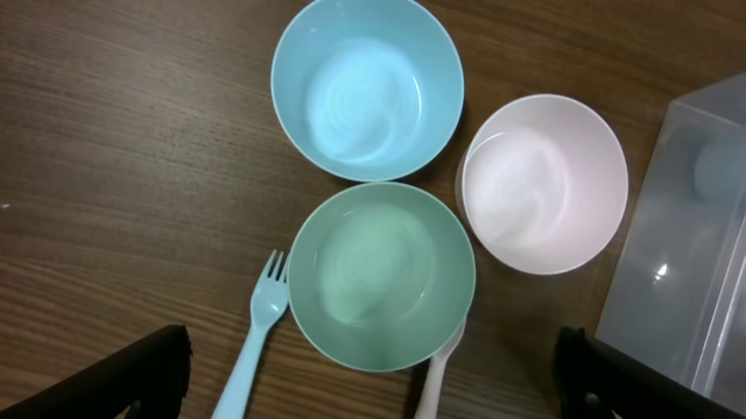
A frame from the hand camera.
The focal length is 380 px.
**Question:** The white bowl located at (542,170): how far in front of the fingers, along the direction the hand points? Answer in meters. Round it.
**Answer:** 0.21m

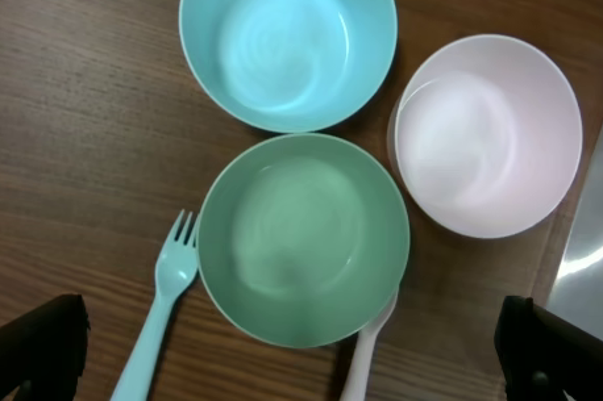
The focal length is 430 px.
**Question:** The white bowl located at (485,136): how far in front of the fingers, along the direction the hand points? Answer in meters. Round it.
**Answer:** 0.20m

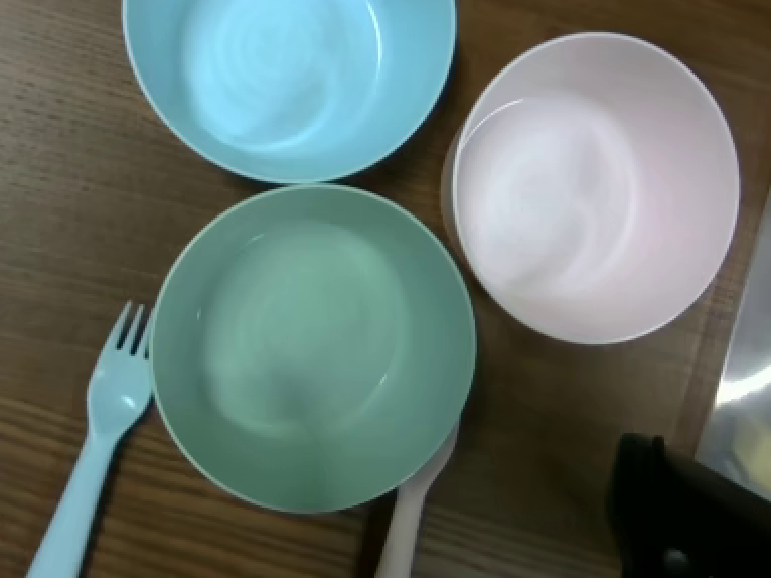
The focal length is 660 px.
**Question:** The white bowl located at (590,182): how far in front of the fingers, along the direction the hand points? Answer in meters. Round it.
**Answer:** 0.20m

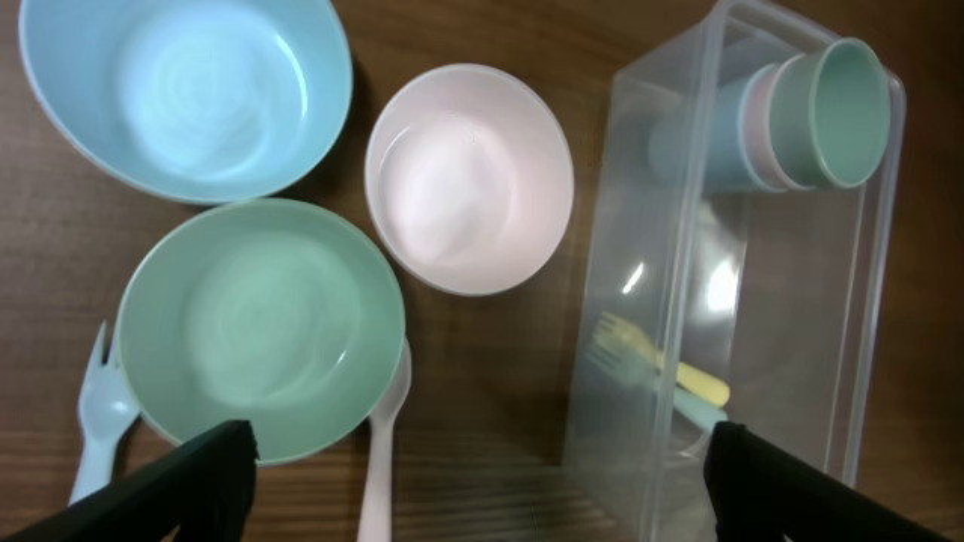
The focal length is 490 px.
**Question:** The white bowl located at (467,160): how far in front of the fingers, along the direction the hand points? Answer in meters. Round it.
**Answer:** 0.23m

